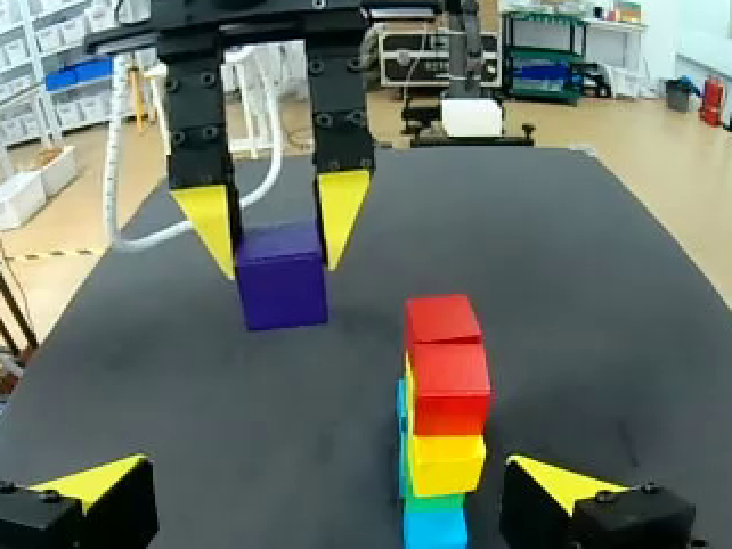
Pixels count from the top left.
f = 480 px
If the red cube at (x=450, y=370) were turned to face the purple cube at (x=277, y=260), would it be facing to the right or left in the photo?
left
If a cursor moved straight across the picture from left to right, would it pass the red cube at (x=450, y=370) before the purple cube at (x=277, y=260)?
no
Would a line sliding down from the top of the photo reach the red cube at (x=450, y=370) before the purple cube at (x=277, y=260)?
no
